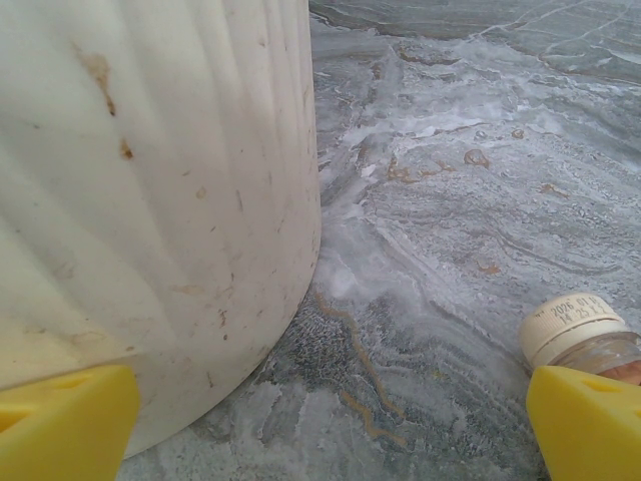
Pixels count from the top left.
Question: How far into the scene is the cream-capped bottle seen at [576, 336], counting from the camera? Measure in metres. Leave out the unit.
Answer: 0.12

Question: Estimate the real-world distance between the point at [621, 405] and the cream-capped bottle seen at [576, 336]. Measure in metres. Leave out the unit.
Answer: 0.06

Question: Given the point at [493, 56] and the point at [576, 306], return the one closer to the camera.
Answer: point at [576, 306]

Question: Which is closest to the camera between the point at [595, 264] and the point at [621, 405]?
Answer: point at [621, 405]

Question: What's the z-distance of the point at [359, 371] from the camera? Measure in metres. Leave out the unit.
Answer: 0.15

Question: Calculate the distance from the point at [595, 264] to the point at [552, 15]. Measure in metres. Leave out the unit.
Answer: 0.25

Question: What's the camera's distance to the point at [552, 15]? Measure in metres. Leave out the unit.
Answer: 0.32

Question: Compute the depth of the point at [83, 290] in camera coordinates. Measure in metres. Leave out the unit.
Answer: 0.08

